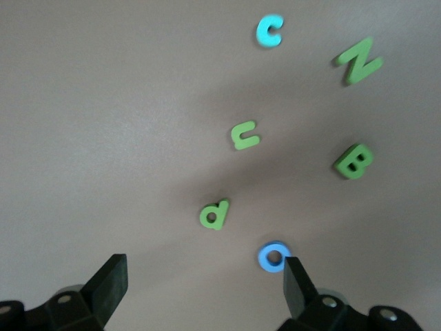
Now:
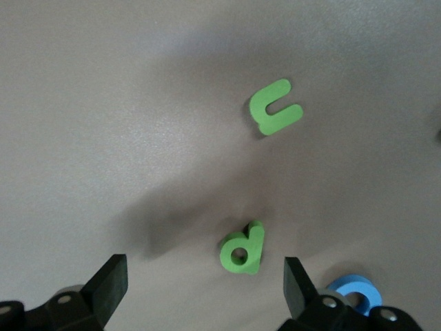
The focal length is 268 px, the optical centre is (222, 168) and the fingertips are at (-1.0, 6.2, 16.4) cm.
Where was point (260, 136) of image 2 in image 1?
[234, 150]
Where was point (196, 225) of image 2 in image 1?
[188, 196]
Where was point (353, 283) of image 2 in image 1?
[275, 244]
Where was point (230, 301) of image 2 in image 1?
[201, 246]
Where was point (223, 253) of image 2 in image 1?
[202, 215]
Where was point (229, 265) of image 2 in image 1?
[204, 222]
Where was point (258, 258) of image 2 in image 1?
[222, 220]
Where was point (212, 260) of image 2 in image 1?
[194, 219]
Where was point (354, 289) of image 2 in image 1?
[275, 248]
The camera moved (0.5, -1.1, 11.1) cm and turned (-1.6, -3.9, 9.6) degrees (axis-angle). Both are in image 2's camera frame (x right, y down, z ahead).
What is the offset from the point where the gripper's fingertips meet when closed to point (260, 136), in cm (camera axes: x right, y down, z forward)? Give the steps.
In image 1: (234, 150)
Lens distortion: small, but the parallax is too slight for a reliable depth
Estimated depth ≈ 14.9 cm
Right of the camera = (x - centre x) * depth / focal length = (260 - 222) * 14.9 / 268 = 2.1 cm
Down from the camera = (y - centre y) * depth / focal length = (136 - 168) * 14.9 / 268 = -1.8 cm
From the fingertips = (right, down, depth) - fingertips = (2.1, -1.8, 14.9) - (-1.0, 6.2, 16.4) = (3.1, -8.0, -1.5) cm
Between the fingers? no
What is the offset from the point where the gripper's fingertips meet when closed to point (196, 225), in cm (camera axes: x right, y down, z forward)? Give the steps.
In image 1: (188, 196)
Lens distortion: small
With the camera's turn undone = (188, 196) rotated by (1.6, 3.9, -9.6) degrees = (211, 192)
Shift in y = 192 - 225 = -33 px
Pixels from centre = 192 - 168 = 24 px
Depth = (focal length * move down - pixels from centre * move ahead) / shift = (268 * (-1.1) - 24 * 11.1) / (-33) = (-294.8 - 266.4) / (-33) = -561.2 / (-33) = 17.0 cm
Right of the camera = (x - centre x) * depth / focal length = (196 - 222) * 17.0 / 268 = -1.6 cm
Down from the camera = (y - centre y) * depth / focal length = (225 - 168) * 17.0 / 268 = 3.6 cm
From the fingertips = (right, down, depth) - fingertips = (-1.6, 3.6, 17.0) - (-1.0, 6.2, 16.4) = (-0.6, -2.6, 0.6) cm
Between the fingers? no
